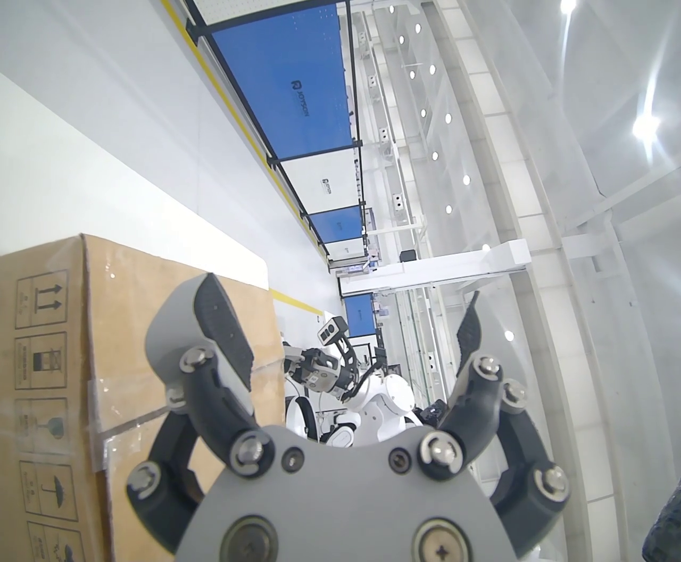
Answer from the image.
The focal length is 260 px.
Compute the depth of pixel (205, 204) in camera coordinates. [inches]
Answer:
65.0
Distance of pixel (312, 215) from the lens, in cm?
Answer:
439.4
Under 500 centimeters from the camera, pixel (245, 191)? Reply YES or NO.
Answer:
YES.
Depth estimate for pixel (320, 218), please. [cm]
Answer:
455.3
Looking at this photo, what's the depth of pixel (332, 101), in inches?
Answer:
94.0
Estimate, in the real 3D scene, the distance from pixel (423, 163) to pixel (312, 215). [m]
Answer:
3.932
